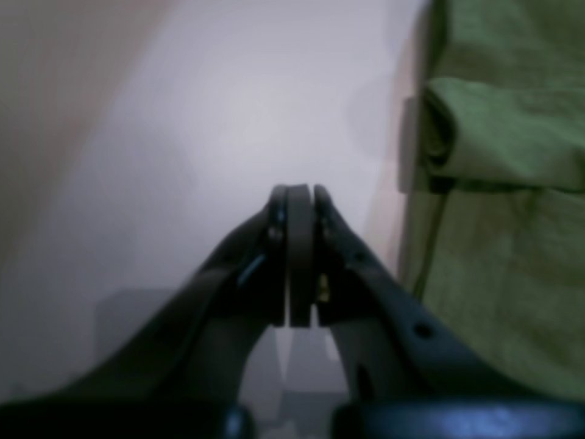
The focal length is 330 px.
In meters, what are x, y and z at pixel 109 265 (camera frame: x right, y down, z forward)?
(-0.094, 0.024, 0.172)

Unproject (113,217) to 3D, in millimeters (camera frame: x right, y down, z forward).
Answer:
(-93, -1, 174)

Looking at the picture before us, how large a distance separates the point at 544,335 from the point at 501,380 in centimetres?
12.9

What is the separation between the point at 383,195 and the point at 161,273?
11.8 centimetres

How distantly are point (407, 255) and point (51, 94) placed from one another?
0.684 ft

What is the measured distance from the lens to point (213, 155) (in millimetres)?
172

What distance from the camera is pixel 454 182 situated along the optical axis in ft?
0.514

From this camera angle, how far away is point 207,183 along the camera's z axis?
17.1cm

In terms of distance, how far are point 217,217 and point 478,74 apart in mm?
147

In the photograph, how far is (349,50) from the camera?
171 mm

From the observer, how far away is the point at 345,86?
0.169 metres

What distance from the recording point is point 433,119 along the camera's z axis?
0.159 meters

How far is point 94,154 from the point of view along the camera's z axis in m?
0.178

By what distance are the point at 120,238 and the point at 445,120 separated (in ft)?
0.565

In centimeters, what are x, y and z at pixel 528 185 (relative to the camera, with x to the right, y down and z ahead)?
(11.0, -1.6, 15.3)

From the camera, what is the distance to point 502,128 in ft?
0.500

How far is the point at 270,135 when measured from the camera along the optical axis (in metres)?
0.171

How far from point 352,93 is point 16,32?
0.194 meters
